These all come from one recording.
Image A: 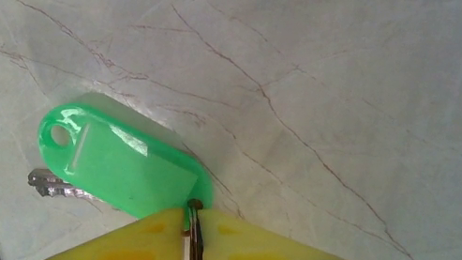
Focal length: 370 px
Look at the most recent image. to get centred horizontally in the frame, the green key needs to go right.
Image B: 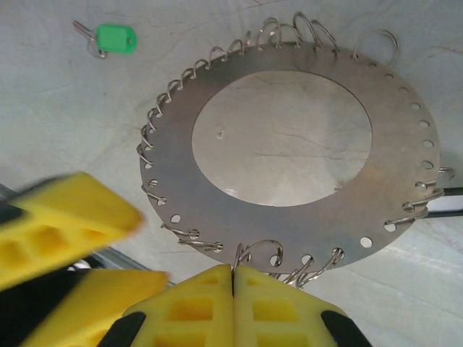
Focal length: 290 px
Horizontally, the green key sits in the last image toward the left.
